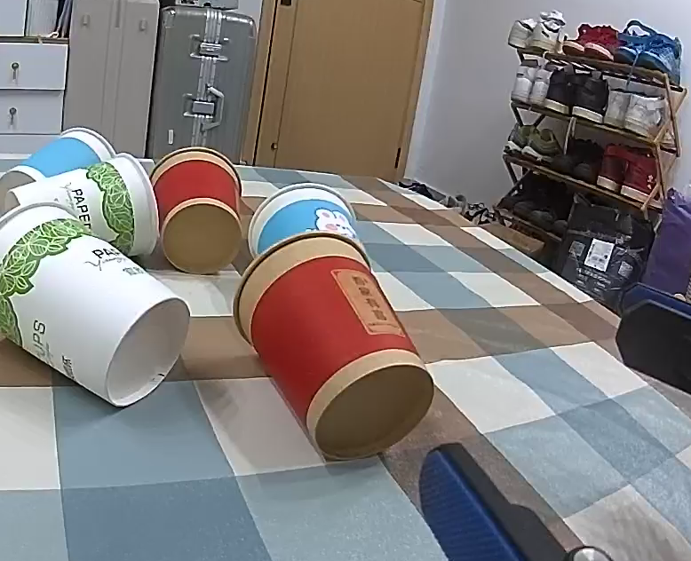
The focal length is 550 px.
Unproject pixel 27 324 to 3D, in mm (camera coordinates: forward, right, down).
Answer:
(222, -146, 20)

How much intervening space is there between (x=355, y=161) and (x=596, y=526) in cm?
295.8

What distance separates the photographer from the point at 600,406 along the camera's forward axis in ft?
1.22

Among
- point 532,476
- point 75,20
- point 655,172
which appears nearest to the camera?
point 532,476

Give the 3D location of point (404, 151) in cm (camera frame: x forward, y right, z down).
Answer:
(326.9, 38.1, -77.4)

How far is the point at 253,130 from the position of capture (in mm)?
2690

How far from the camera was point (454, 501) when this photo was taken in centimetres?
9.9

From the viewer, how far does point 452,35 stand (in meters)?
3.03

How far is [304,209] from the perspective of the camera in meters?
0.37

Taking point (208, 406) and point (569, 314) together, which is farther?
point (569, 314)

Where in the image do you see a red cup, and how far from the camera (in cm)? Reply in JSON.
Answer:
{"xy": [336, 349], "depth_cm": 23.5}

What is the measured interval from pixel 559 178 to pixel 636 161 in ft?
1.26

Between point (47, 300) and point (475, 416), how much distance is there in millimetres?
248

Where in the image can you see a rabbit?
(332, 224)

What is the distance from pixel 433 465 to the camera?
0.11m

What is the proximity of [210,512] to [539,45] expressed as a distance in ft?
8.20

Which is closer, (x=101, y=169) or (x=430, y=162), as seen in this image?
(x=101, y=169)

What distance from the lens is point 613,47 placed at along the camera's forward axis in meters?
1.93

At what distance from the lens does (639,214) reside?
1.91 meters
